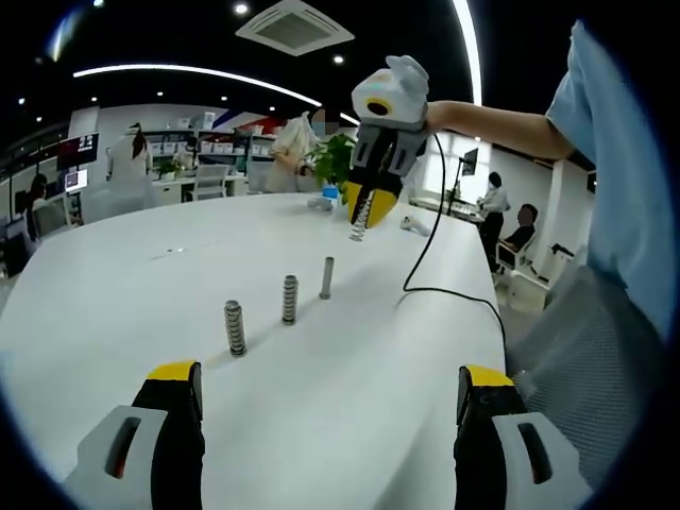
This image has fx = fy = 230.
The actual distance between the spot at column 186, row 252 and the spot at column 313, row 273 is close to 267 millimetres.
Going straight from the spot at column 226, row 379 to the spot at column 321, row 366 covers 89 millimetres.
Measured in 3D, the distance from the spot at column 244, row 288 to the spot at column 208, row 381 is 166 millimetres.
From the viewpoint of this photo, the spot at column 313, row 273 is 379 millimetres away.
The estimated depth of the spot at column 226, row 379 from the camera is 161 millimetres.
